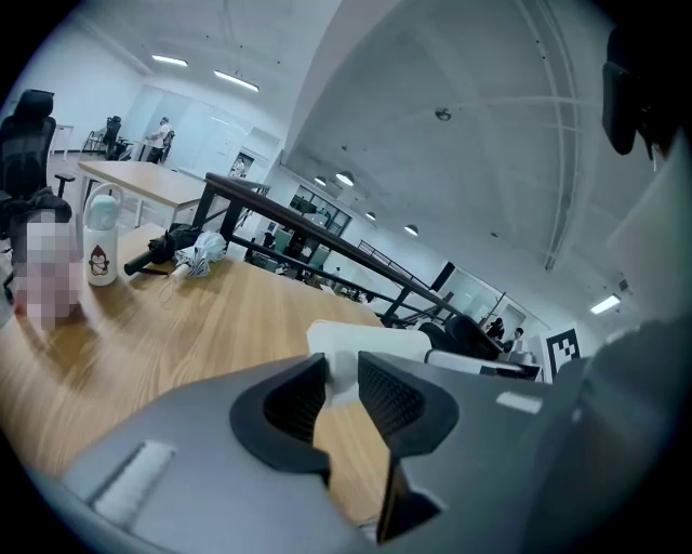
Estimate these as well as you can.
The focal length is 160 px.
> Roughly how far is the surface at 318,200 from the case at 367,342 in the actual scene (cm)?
683.9 cm
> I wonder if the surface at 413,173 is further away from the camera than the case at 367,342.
yep
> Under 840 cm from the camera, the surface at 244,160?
yep
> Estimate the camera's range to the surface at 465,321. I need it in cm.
63.9 cm
